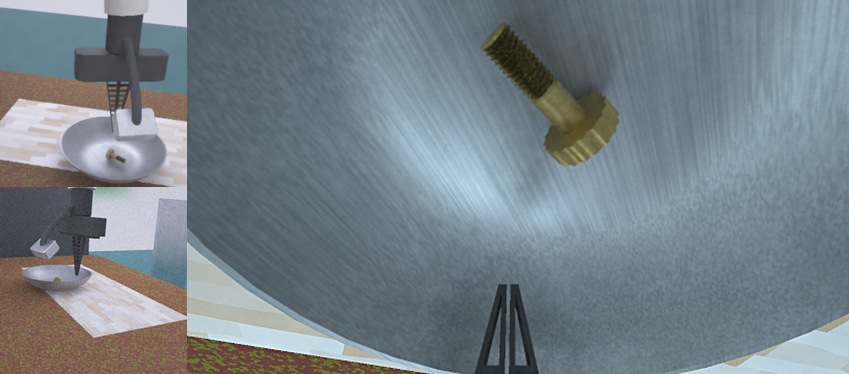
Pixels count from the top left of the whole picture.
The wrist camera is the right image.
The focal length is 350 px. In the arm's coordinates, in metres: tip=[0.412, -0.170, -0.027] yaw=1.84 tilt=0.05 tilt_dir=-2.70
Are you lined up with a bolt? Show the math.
Bolt: at (554, 101)
Going straight down, the gripper lands at: (509, 246)
Offset right in the picture ≈ 0.010 m
Offset up in the picture ≈ 0.058 m
Picture right, in the arm's axes = (cos(yaw), sin(yaw)) = (cos(1.84), sin(1.84)) = (-0.266, 0.964)
Picture up, in the arm's axes = (-sin(yaw), cos(yaw)) = (-0.964, -0.266)
Move = offset right · picture right + offset up · picture up = 0.010 · (-0.266, 0.964) + 0.058 · (-0.964, -0.266) = (-0.059, -0.006) m
Target = tip + move = (0.412, -0.170) + (-0.059, -0.006) = (0.353, -0.176) m
Length of the move = √((-0.059)² + (-0.006)²) = 0.059 m
Lined up (within 0.02 m)? 0.059 ≥ 0.02, so no
